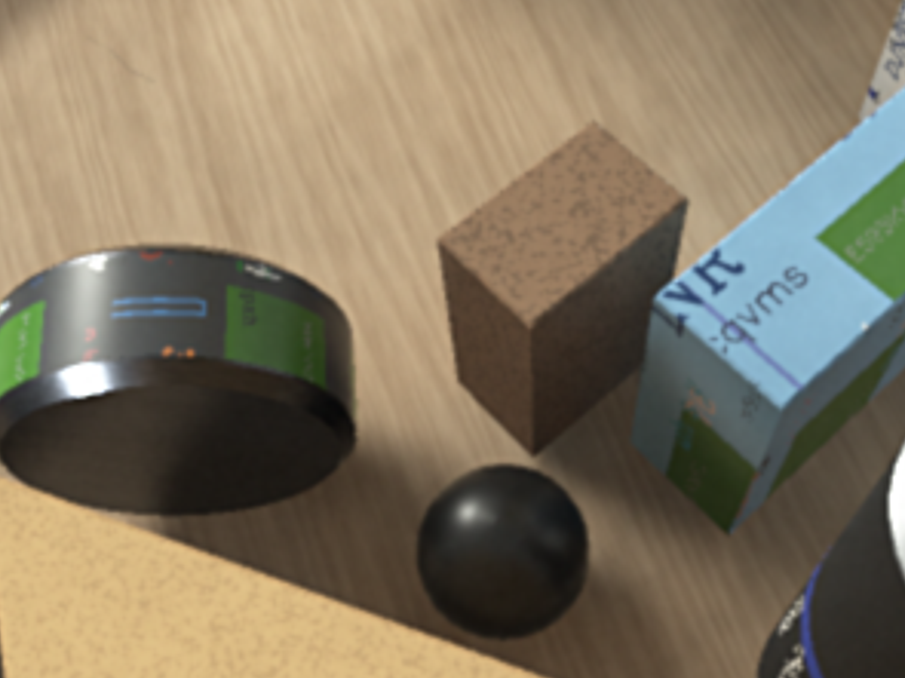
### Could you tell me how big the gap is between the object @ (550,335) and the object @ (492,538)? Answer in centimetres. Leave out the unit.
1.2

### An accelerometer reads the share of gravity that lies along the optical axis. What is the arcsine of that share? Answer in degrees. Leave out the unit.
61

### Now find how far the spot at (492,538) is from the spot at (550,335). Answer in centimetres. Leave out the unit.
4.8

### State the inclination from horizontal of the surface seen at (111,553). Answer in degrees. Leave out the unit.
0

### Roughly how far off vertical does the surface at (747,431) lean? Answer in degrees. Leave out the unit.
0

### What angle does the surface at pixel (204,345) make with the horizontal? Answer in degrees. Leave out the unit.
23

